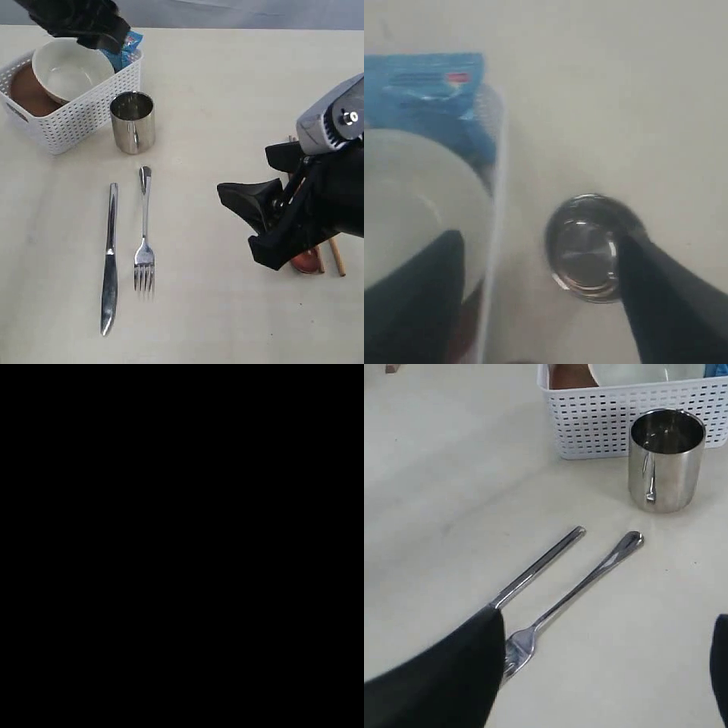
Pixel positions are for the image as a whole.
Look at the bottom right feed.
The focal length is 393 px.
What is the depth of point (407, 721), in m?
0.064
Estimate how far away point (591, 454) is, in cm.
44.3
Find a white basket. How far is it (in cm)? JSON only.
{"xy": [631, 412], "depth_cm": 39.5}
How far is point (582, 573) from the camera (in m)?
0.357
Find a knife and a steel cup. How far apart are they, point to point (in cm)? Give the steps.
Knife: pixel (536, 568), depth: about 36.2 cm
Steel cup: pixel (665, 459), depth: about 33.4 cm
Offset in the image plane: about 14.7 cm
Depth offset = 36.2 - 33.4 = 2.8 cm
Distance = sqrt(offset in the image plane^2 + depth offset^2) = sqrt(14.7^2 + 2.8^2) = 15.0 cm
